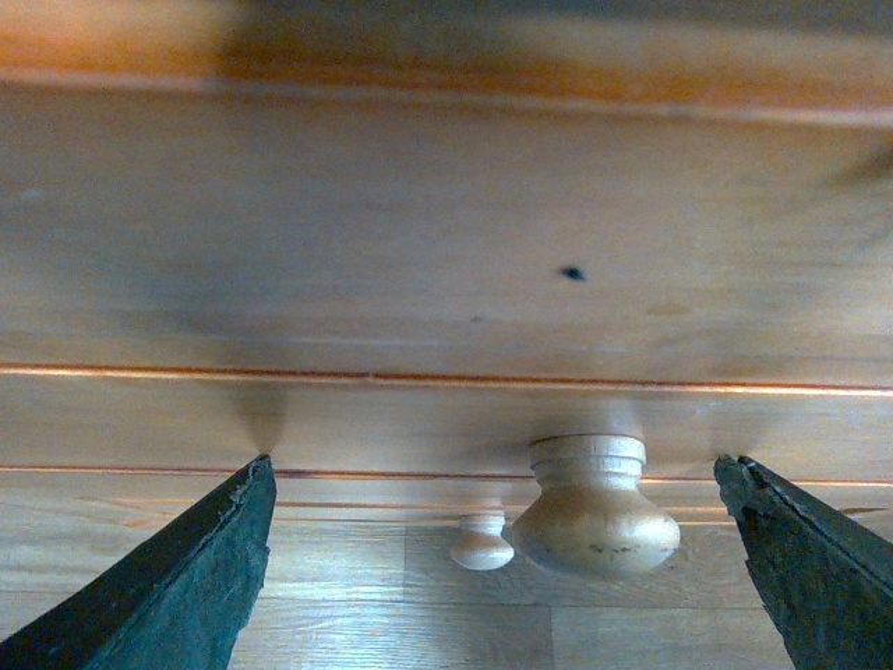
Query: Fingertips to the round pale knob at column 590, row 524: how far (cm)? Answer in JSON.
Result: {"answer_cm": 2.5}
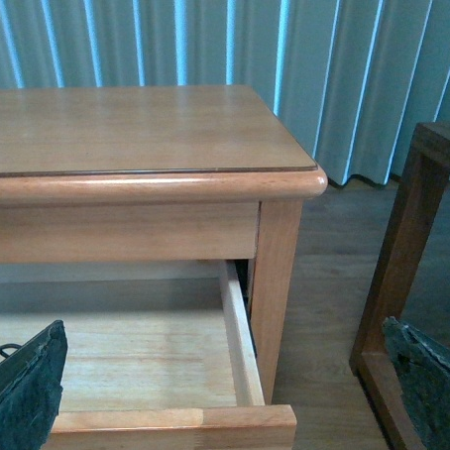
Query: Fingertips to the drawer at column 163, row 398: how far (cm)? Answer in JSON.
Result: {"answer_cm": 30.0}
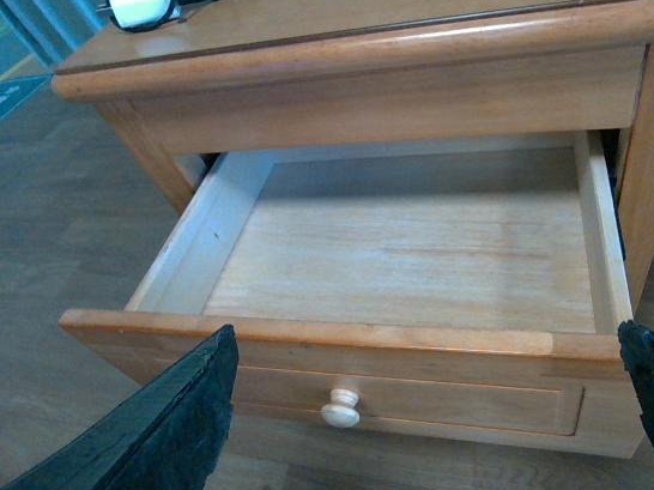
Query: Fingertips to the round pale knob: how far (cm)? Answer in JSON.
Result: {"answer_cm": 21.7}
